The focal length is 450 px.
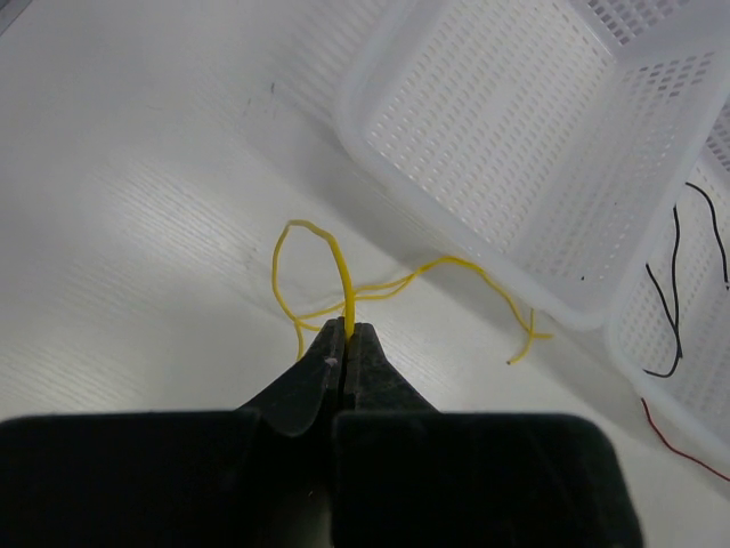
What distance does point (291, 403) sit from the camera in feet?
0.263

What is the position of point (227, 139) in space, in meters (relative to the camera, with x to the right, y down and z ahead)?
(-0.106, -0.106, 0.334)

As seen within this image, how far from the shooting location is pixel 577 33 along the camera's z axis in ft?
1.466

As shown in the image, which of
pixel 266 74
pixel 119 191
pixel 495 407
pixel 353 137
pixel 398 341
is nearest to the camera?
pixel 353 137

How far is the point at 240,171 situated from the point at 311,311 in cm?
12.1

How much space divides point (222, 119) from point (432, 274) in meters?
0.213

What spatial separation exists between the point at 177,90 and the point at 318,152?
0.365ft

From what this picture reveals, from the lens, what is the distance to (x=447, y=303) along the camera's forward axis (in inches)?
15.93

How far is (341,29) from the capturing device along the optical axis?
0.363 m

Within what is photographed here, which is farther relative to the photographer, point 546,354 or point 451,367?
point 546,354

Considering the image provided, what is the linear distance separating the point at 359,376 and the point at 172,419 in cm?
6.3

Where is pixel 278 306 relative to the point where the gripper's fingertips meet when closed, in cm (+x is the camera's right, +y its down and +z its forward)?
(-6.4, 0.4, 20.1)

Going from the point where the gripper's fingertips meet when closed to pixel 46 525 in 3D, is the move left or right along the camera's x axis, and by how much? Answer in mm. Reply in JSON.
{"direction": "left", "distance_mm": 16}

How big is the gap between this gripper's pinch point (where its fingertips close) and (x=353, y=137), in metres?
0.152

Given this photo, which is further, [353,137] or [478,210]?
[478,210]

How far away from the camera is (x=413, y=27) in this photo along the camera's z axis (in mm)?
378

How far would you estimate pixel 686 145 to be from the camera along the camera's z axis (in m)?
0.361

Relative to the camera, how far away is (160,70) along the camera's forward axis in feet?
1.040

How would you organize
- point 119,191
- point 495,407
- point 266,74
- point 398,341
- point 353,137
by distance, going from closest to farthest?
1. point 353,137
2. point 119,191
3. point 266,74
4. point 398,341
5. point 495,407

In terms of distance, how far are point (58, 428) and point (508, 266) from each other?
29.5 cm

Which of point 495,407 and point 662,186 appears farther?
point 495,407

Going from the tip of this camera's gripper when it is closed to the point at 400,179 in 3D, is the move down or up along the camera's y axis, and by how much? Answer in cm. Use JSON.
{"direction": "up", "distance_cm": 7.8}

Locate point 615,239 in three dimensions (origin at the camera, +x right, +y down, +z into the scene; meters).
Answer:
(0.201, -0.034, 0.360)

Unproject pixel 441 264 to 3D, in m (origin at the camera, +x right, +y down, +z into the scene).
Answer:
(0.066, -0.015, 0.402)

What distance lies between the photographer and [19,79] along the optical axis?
28.8cm

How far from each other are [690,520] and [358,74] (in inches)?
24.61

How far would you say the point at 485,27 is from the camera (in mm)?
408
